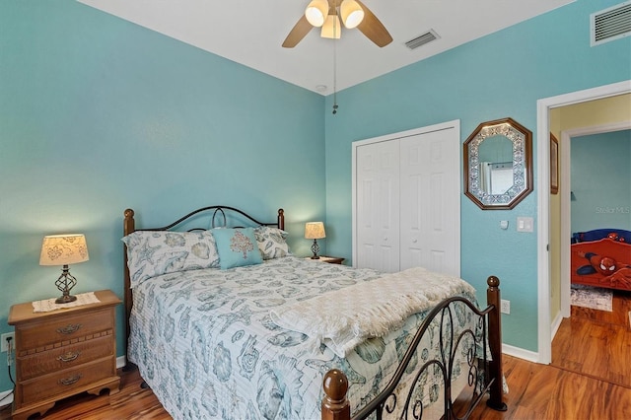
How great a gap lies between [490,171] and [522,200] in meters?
0.38

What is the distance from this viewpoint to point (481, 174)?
2.89 m

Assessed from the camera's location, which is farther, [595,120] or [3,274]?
[595,120]

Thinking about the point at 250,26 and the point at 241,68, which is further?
the point at 241,68

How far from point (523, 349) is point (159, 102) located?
13.0ft

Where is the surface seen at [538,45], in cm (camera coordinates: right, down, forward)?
(188, -139, 255)

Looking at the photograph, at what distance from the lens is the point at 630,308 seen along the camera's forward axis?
375 centimetres

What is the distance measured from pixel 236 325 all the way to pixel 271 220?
92.3 inches

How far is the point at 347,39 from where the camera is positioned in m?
2.91

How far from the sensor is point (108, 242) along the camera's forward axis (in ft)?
8.24

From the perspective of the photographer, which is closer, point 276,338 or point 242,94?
point 276,338

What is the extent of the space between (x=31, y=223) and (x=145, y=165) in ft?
2.96

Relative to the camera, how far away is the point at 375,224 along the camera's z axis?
380cm

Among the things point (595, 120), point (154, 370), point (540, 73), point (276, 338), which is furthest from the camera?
point (595, 120)

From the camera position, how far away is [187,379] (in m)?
1.66

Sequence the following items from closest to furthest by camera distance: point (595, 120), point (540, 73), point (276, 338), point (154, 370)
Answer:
point (276, 338)
point (154, 370)
point (540, 73)
point (595, 120)

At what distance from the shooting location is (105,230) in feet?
8.19

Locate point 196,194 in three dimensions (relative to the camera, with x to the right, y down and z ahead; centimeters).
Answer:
(-121, -16, 307)

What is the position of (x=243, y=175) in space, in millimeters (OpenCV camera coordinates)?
(-828, -400, 3457)

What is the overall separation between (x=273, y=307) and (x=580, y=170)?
6591 millimetres

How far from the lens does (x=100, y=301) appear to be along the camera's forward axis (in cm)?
213

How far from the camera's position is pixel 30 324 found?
6.01ft

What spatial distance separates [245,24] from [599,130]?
3.79 metres
